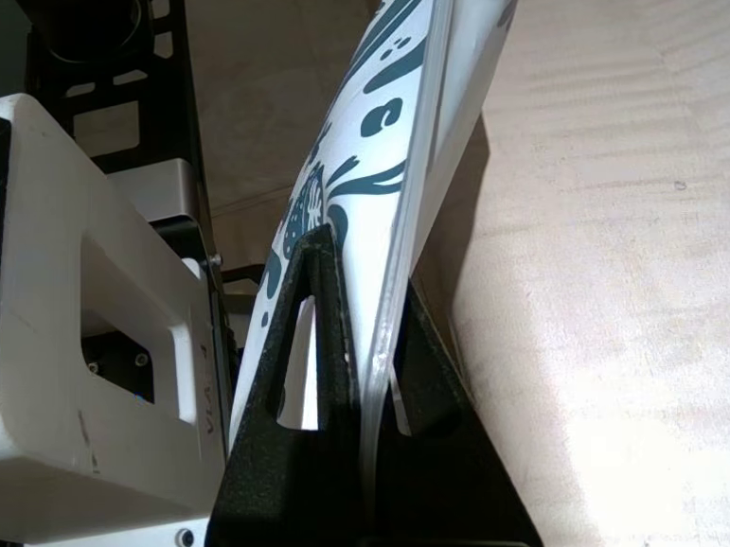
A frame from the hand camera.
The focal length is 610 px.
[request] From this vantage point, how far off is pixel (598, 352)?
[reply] roughly 28.0 cm
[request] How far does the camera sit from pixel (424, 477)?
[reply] roughly 7.5 cm
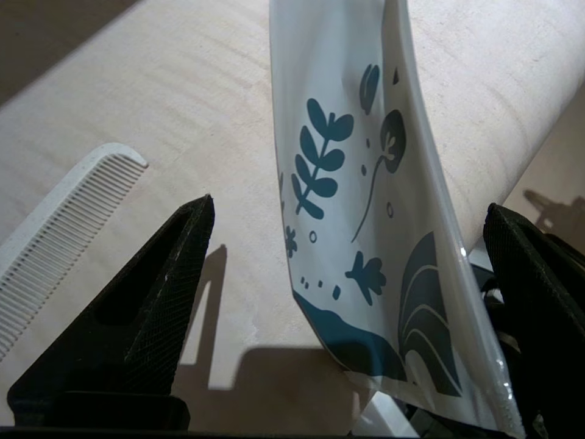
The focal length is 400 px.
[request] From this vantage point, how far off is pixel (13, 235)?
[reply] roughly 16.4 cm
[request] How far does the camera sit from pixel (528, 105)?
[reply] roughly 19.3 cm
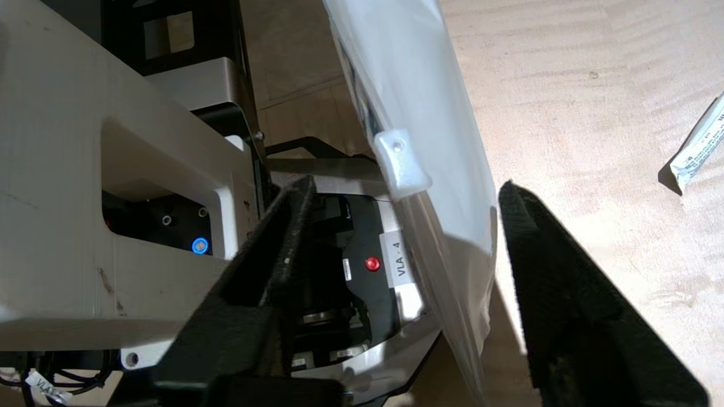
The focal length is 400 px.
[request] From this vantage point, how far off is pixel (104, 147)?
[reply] roughly 22.7 cm
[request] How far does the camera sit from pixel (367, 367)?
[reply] roughly 70.7 cm
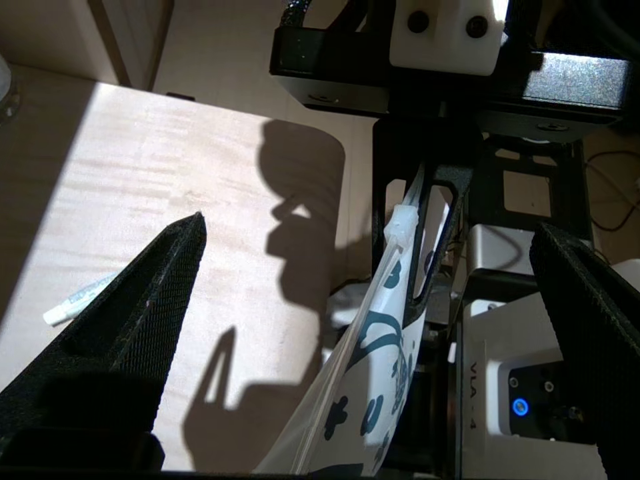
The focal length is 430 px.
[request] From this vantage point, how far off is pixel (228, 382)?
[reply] roughly 29.0 cm
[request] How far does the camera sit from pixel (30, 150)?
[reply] roughly 32.3 cm
